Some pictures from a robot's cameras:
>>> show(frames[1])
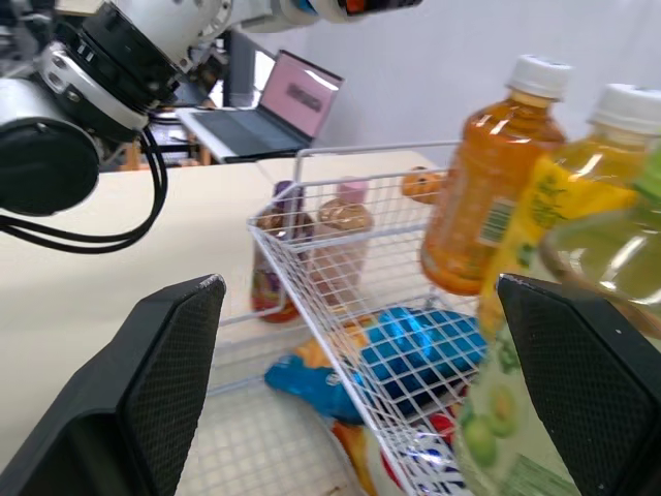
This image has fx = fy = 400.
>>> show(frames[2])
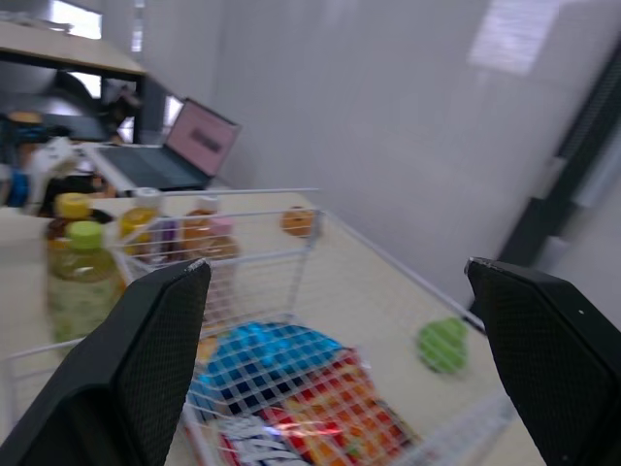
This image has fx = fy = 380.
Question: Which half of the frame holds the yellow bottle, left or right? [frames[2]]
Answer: left

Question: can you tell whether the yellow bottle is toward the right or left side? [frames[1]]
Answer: right

